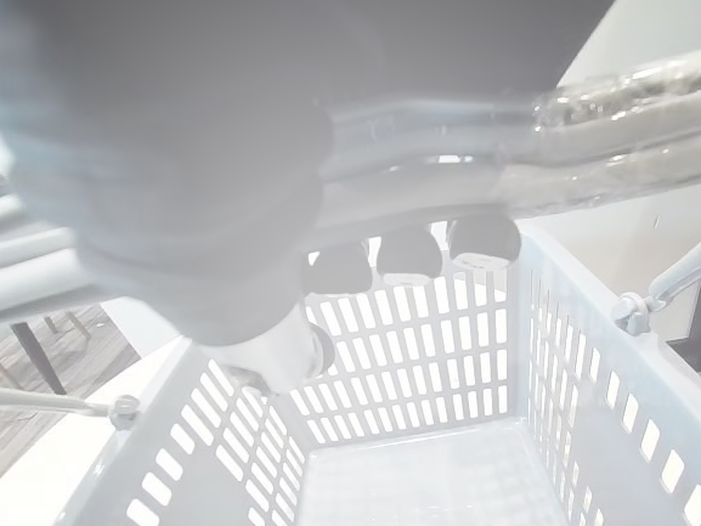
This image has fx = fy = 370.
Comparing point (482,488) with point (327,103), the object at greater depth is point (482,488).
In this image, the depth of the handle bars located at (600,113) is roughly 8.0cm.
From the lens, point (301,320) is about 8.4cm away.
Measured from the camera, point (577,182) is 8.7cm away.
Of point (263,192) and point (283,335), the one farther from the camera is point (283,335).
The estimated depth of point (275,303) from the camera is 7.1cm.
